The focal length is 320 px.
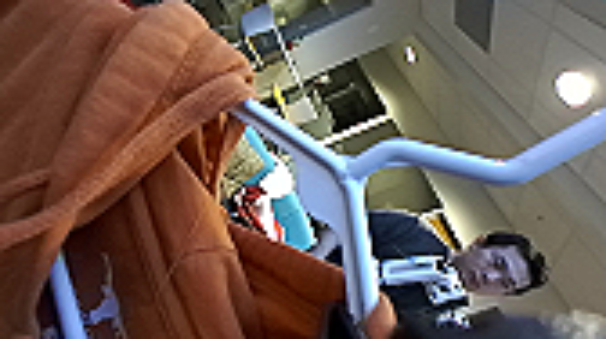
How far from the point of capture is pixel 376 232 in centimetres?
103.1

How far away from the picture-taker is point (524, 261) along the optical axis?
3.321ft

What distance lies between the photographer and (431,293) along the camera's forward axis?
83.5 cm

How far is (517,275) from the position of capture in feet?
3.31

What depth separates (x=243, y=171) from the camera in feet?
5.13

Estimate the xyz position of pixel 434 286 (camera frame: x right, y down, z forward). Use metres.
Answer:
(0.351, 0.280, 0.833)

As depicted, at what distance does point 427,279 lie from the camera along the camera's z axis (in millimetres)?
817

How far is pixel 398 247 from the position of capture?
100.8 cm

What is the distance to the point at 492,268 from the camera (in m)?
1.04
